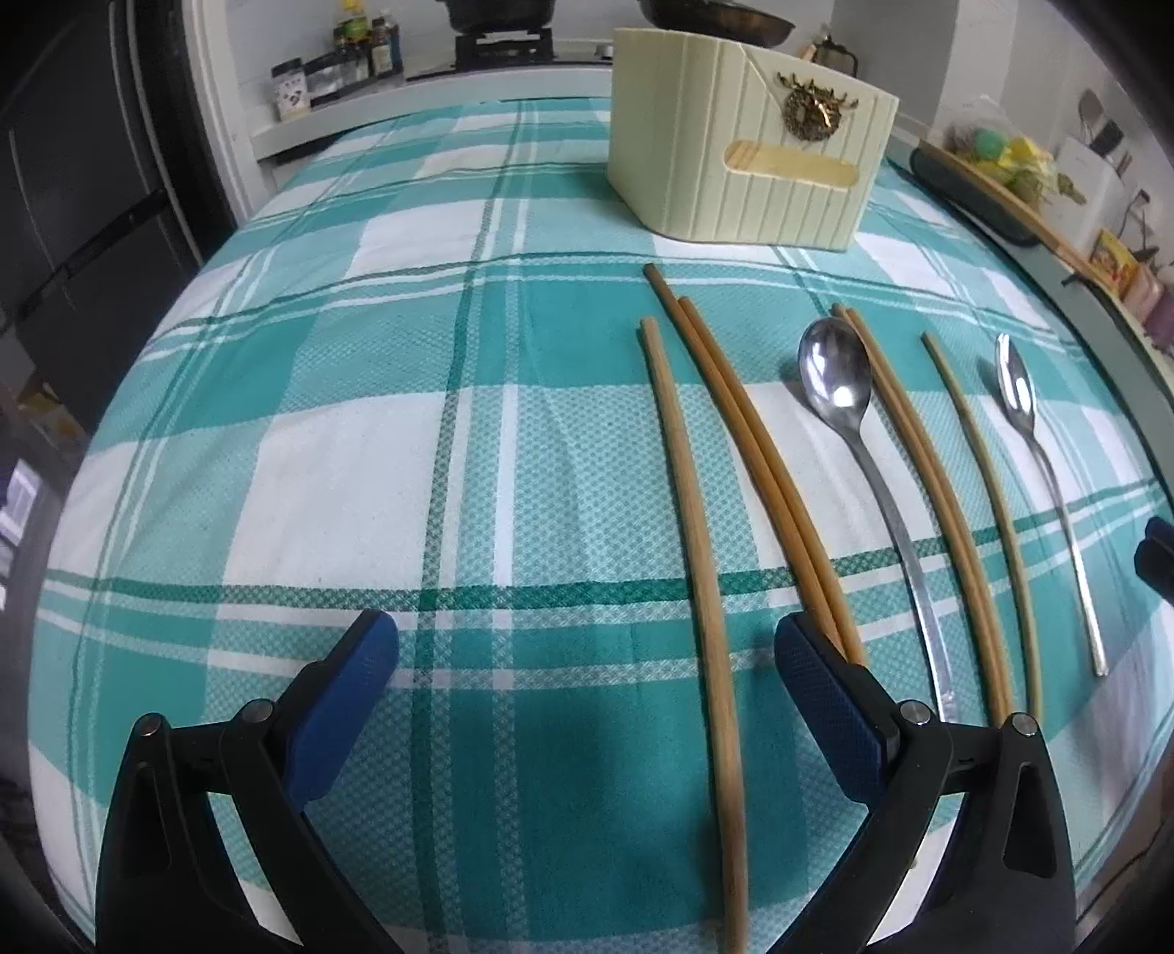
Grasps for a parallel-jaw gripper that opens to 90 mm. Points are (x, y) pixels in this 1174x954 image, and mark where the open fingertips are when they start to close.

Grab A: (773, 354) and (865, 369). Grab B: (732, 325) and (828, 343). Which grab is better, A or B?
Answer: A

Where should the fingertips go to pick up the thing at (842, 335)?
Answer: [[742, 367], [895, 382]]

